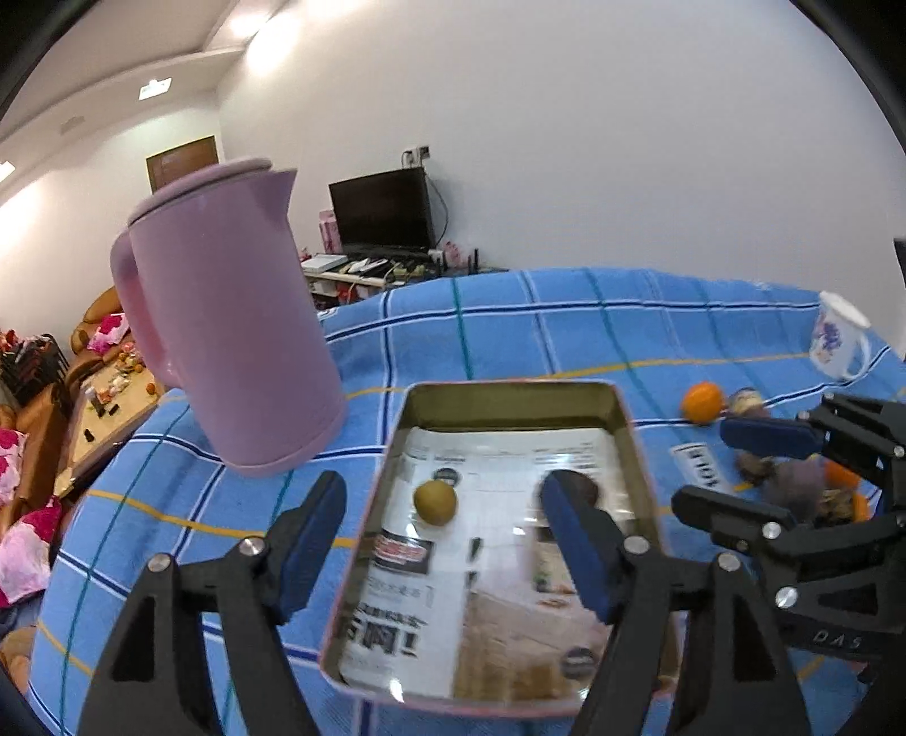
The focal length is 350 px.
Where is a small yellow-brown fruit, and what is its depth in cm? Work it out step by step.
Location: (435, 502)
Edges: (419, 485), (452, 518)
Size in pixels = √((452 - 419)² + (518 - 485)²) = 47 px
Real size ≈ 2.8 cm
Depth = focal length · real size / size in pixels = 350 · 2.8 / 47 = 20.9 cm
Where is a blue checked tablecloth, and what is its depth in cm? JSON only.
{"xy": [510, 327], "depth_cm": 33.4}
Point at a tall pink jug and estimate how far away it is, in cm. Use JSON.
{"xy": [225, 317], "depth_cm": 18.4}
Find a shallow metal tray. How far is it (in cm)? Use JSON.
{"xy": [512, 397], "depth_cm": 24.2}
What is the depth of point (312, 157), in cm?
196.1
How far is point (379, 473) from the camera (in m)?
0.182
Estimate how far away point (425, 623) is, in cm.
15.0
